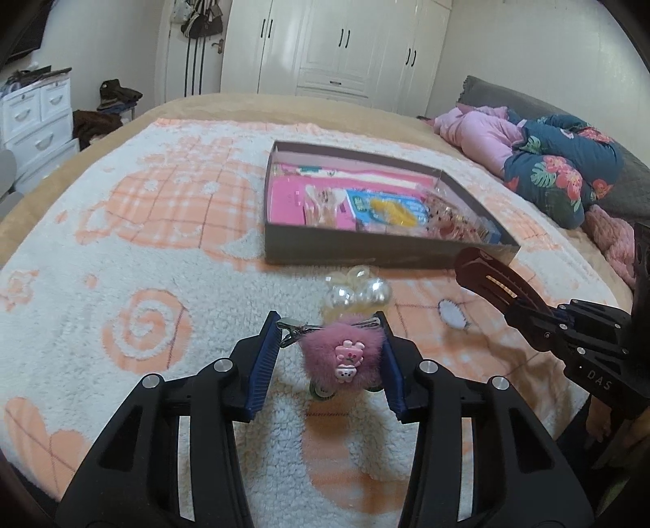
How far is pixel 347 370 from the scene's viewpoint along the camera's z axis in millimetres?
89

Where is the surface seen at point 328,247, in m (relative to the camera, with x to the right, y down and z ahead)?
(0.003, -0.009, 0.198)

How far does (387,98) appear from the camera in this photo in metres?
2.35

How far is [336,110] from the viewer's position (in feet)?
3.35

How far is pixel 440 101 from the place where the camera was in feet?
7.32

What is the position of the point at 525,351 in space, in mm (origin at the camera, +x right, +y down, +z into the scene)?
(182, 84, 160)

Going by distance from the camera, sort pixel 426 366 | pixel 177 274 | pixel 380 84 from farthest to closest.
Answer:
1. pixel 380 84
2. pixel 177 274
3. pixel 426 366

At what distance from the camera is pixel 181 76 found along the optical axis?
206.8 centimetres

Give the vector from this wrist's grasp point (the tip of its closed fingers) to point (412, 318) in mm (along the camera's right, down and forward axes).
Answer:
(67, 10, 48)

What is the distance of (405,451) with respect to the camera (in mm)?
102

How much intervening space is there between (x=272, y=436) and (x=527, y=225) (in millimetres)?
586

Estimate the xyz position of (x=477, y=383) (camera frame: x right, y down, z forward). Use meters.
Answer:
(0.053, 0.043, 0.067)

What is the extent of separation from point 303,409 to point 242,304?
0.08 m

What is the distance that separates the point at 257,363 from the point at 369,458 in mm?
85

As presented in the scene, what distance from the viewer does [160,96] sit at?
7.050ft

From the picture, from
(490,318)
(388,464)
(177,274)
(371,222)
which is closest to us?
(388,464)

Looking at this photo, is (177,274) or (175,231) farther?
(175,231)

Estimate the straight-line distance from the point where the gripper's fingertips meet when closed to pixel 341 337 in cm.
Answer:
3.7

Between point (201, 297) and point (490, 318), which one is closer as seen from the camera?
point (201, 297)

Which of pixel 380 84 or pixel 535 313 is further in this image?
pixel 380 84

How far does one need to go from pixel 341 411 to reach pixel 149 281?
6.31 inches

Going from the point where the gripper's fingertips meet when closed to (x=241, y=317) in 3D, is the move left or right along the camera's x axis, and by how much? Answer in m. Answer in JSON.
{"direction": "left", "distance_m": 0.054}

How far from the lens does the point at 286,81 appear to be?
2.08 metres

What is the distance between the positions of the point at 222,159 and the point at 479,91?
2262 millimetres

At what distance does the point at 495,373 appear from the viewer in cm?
14.2

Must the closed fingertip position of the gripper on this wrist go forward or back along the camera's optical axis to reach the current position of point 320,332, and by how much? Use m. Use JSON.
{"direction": "back", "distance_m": 0.033}

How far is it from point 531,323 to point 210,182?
0.36 m
